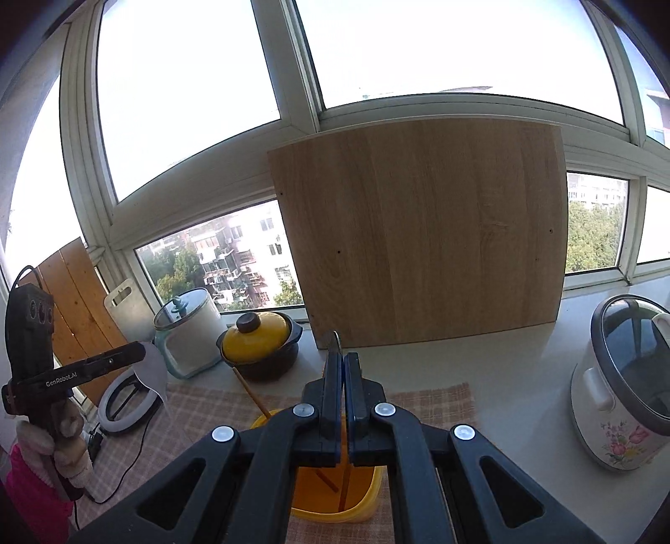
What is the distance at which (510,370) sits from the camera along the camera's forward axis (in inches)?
14.68

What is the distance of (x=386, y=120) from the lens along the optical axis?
354mm

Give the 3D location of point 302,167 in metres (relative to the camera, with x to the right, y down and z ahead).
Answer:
(-0.057, -0.210, 0.399)

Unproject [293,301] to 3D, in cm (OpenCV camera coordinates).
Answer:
(-11.5, 2.7, 67.5)

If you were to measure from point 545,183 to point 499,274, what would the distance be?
0.662ft

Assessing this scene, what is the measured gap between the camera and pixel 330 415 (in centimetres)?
7.7

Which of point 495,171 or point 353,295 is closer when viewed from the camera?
point 495,171

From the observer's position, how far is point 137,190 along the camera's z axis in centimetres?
50.2

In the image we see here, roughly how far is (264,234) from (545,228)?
0.608m

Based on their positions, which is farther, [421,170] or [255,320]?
[255,320]

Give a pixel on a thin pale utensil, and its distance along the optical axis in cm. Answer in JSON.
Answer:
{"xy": [151, 370], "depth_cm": 19.2}

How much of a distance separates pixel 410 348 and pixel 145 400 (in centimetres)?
61.6

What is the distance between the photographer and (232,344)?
0.478 m

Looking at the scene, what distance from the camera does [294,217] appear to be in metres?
0.440

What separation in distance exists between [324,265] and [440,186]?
247mm

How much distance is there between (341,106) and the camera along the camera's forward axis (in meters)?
0.406

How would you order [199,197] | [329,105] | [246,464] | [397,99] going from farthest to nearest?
[199,197]
[329,105]
[397,99]
[246,464]

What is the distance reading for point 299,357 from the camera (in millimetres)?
542

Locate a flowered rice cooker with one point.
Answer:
[619,377]

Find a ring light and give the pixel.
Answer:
[125,401]
